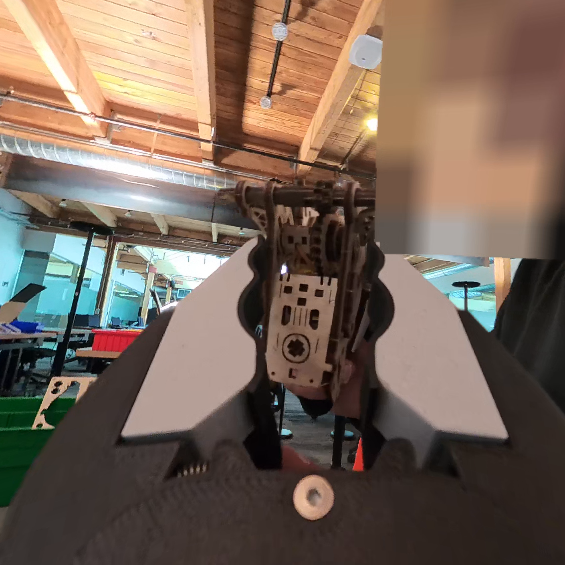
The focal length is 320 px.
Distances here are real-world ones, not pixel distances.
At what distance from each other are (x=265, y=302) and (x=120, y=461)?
8.4 centimetres

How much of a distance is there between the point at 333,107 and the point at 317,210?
11.000ft

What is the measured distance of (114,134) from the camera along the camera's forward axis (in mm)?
4273

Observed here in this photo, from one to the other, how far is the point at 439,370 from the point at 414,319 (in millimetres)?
17

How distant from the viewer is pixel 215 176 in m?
4.041

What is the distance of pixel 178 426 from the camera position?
6.6 cm

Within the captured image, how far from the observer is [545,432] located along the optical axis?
0.188 feet

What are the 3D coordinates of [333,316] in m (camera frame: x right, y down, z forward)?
(0.022, 0.014, 0.134)

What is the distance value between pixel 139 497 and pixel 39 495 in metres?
0.017

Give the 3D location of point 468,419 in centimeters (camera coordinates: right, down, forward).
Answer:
(3.7, 2.7, 6.1)

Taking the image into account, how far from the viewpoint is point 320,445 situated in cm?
287.1

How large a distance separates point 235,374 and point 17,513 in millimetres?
39

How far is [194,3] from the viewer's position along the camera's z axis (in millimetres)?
2213

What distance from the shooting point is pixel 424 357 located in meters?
0.074

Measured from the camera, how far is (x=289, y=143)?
428.5cm

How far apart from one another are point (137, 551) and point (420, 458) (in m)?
0.050

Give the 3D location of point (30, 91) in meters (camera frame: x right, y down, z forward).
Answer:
(-2.872, -2.225, 4.018)

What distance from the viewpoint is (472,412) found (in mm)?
62
